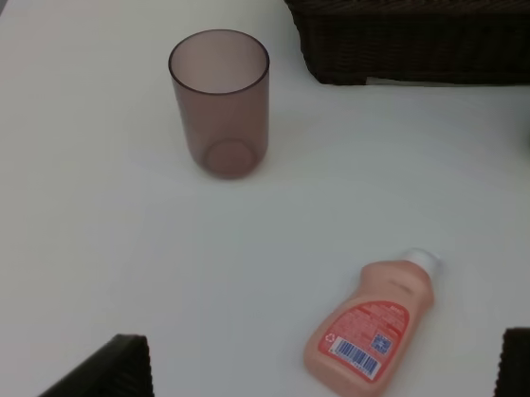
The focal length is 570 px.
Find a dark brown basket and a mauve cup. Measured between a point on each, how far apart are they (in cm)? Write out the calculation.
Dark brown basket: pixel (496, 31), depth ≈ 47.4 cm
Mauve cup: pixel (218, 66), depth ≈ 43.8 cm
Gap across the image ≈ 22.5 cm
Depth gap = 47.4 - 43.8 = 3.6 cm
Straight-line distance = √(gap across the image² + depth gap²) = √(22.5² + 3.6²) = 22.8 cm
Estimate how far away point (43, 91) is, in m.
0.509
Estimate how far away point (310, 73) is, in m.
0.539
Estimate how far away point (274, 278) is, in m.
0.416
